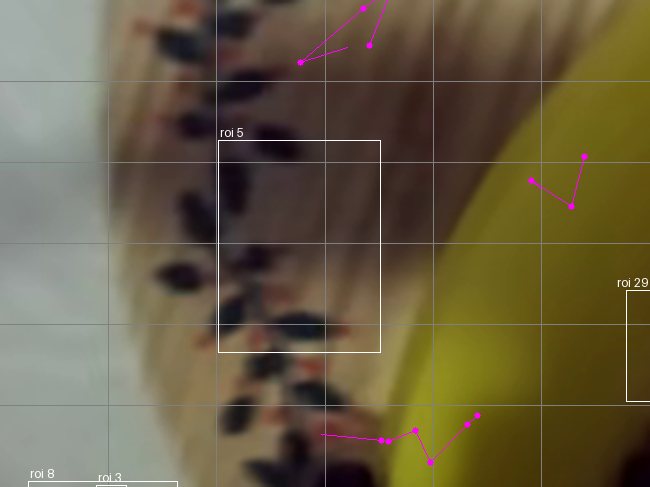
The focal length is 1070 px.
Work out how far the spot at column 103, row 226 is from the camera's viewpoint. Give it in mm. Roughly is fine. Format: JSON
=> {"estimate_mm": 192}
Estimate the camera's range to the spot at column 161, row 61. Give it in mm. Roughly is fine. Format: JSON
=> {"estimate_mm": 168}
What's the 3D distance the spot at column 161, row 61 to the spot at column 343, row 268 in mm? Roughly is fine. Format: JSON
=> {"estimate_mm": 44}
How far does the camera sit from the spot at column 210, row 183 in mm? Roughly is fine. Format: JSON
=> {"estimate_mm": 169}
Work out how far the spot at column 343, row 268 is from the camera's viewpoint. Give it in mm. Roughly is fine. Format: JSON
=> {"estimate_mm": 166}
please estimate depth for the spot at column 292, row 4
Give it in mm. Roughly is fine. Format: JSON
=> {"estimate_mm": 160}
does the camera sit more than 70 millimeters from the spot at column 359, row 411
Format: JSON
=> {"estimate": true}
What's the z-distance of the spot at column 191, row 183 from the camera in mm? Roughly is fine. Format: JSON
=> {"estimate_mm": 170}
